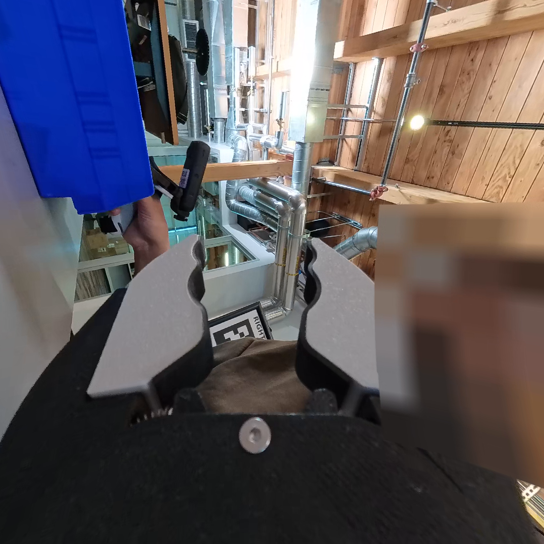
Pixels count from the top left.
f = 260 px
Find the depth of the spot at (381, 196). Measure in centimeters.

Approx. 259.6 cm.

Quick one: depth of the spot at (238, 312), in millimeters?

Approx. 1025 mm.

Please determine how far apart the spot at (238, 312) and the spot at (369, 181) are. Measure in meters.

Approx. 2.299 m.

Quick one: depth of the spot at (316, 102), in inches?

Approx. 100.9 in.

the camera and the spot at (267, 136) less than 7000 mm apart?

Yes.

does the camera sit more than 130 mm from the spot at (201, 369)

No.

